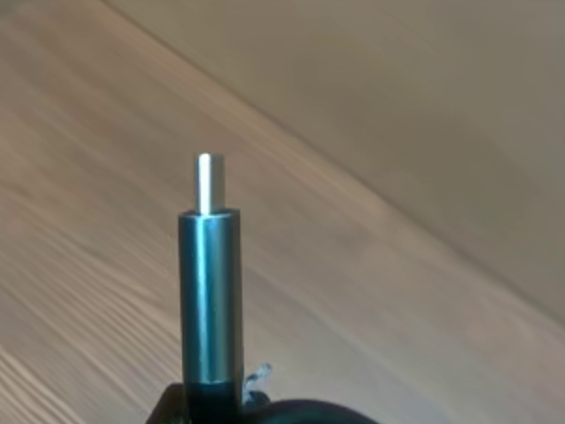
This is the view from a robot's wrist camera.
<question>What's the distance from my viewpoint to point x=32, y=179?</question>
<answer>The camera is 23.6 inches from point x=32, y=179.</answer>
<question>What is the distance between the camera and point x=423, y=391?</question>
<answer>About 23.0 inches from the camera.</answer>
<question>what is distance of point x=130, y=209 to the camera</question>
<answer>Somewhere near 24.0 inches.</answer>
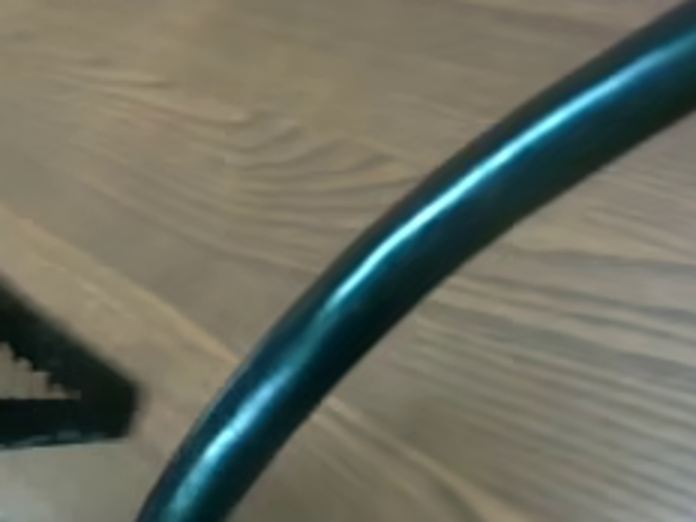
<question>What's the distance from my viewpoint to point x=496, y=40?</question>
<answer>The camera is 20.2 inches from point x=496, y=40.</answer>
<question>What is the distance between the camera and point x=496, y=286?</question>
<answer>About 18.1 inches from the camera.</answer>
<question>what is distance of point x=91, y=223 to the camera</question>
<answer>Somewhere near 24.1 inches.</answer>
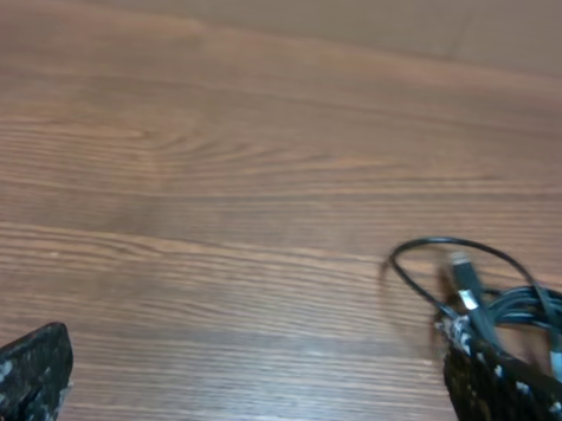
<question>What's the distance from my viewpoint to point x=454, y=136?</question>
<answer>The camera is 17.8 inches from point x=454, y=136.</answer>
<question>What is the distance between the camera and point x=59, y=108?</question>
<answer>About 14.4 inches from the camera.</answer>
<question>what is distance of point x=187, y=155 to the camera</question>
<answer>Somewhere near 13.9 inches.</answer>
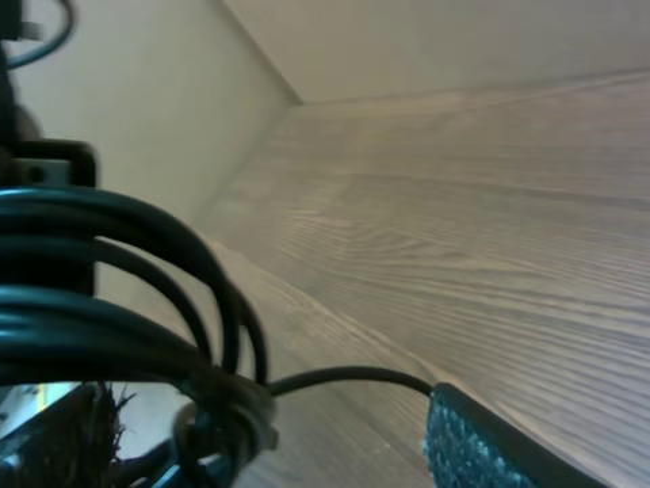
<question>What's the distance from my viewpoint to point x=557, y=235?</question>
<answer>The camera is 17.0 inches from point x=557, y=235.</answer>
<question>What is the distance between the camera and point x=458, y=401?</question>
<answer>About 3.4 inches from the camera.</answer>
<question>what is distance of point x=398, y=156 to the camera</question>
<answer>Somewhere near 26.1 inches.</answer>
